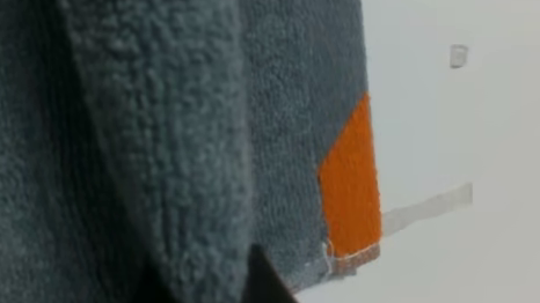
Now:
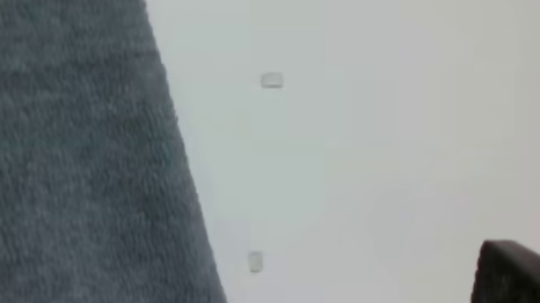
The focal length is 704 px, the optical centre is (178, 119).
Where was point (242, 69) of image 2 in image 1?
out of view
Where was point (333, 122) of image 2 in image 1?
out of view
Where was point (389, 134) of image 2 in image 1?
out of view
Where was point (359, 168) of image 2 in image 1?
out of view
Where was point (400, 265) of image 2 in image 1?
out of view
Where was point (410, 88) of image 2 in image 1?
out of view
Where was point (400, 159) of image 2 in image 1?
out of view
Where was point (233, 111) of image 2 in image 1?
out of view
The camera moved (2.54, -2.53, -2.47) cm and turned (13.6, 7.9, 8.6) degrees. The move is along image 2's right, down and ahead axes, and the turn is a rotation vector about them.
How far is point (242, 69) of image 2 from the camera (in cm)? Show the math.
In image 1: out of view, so can't triangulate
Estimated depth ≈ 25.1 cm
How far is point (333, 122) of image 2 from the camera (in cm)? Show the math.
In image 1: out of view, so can't triangulate
Estimated depth ≈ 26.6 cm
